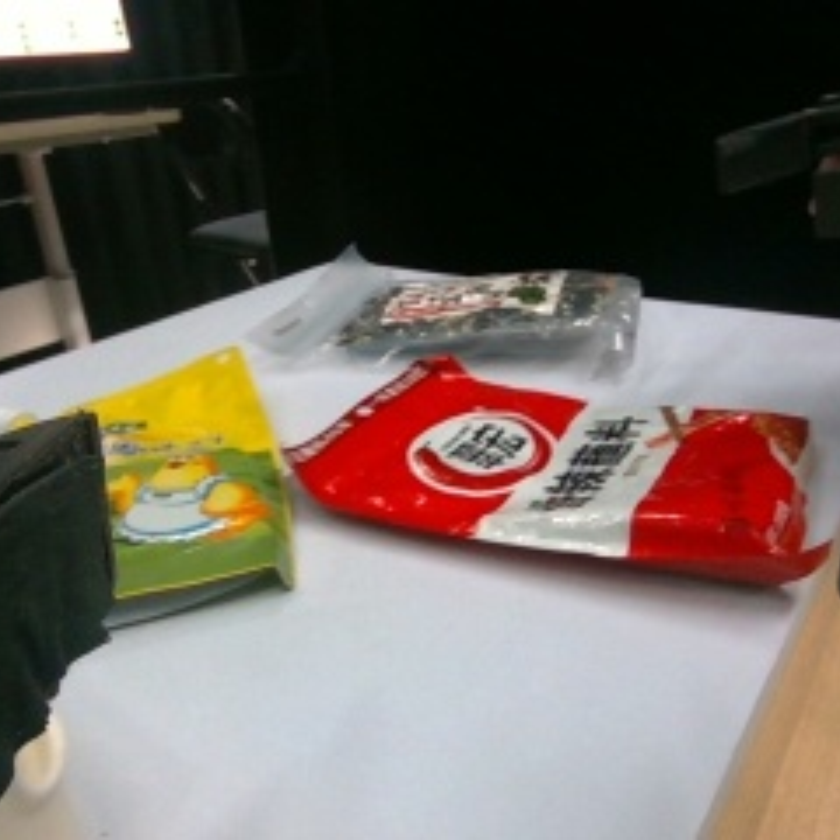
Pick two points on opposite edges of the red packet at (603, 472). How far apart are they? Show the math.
Physical span ≈ 20.4 cm
Endpoints: (335, 427), (801, 506)
Apparent span = √((801 − 335)² + (506 − 427)²) = 473 px
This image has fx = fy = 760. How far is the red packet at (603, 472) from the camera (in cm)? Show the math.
Depth = focal length × physical span / apparent span = 760 × 20.4 / 473 = 32.8 cm
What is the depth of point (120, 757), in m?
0.217
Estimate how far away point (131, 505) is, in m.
0.304
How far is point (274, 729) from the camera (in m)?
0.224
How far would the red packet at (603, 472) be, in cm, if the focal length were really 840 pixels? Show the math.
Depth = focal length × physical span / apparent span = 840 × 20.4 / 473 = 36.2 cm
